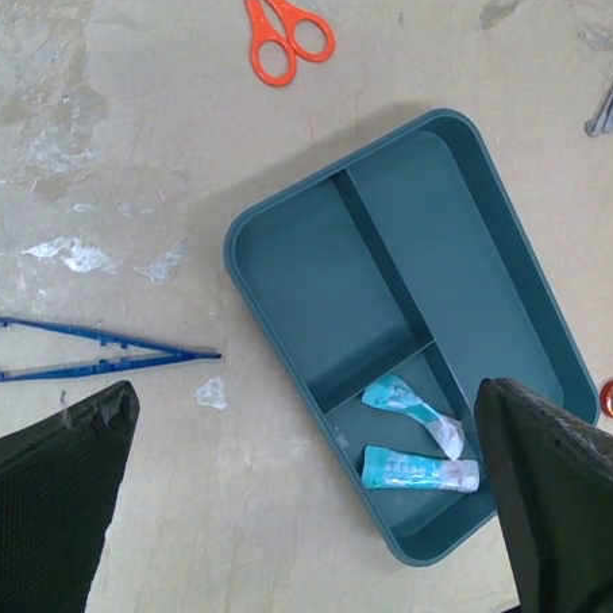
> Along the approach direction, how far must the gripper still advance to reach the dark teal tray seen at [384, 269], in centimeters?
14.5 centimeters
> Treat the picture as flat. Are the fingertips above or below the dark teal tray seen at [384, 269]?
Below
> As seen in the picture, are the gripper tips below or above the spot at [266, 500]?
Above
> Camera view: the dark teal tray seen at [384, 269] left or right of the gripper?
Right
